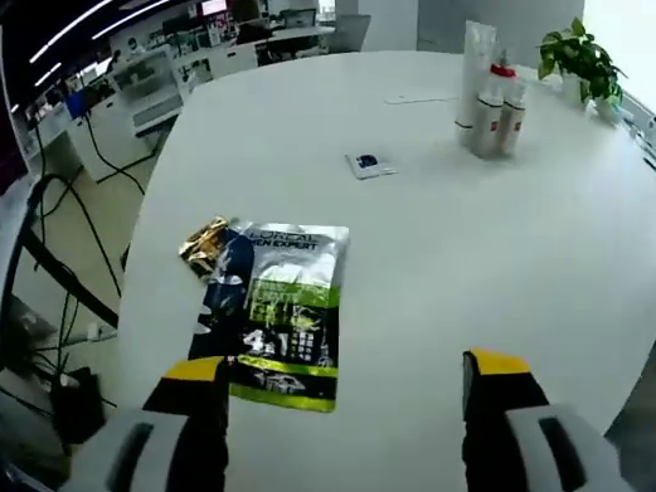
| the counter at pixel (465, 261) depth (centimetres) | 21.1 |
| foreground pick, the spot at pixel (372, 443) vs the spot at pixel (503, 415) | spot at pixel (503, 415) |
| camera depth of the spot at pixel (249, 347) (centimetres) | 18.0 |
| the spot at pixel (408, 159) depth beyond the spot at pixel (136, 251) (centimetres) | 5.8 |
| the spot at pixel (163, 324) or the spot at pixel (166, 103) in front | spot at pixel (163, 324) |
